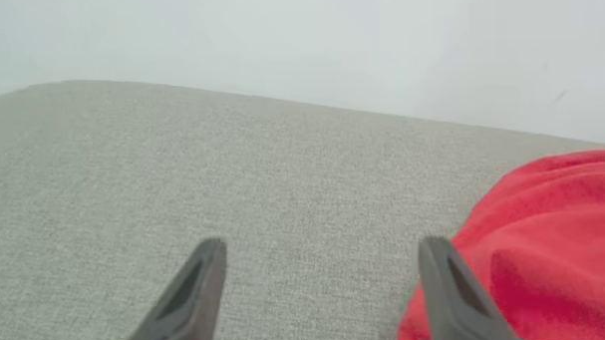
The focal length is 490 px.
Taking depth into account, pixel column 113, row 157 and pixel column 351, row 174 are 0.169 metres apart.
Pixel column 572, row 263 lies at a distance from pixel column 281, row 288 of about 0.133 metres.
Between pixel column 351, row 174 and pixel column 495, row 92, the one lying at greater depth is pixel column 495, row 92.
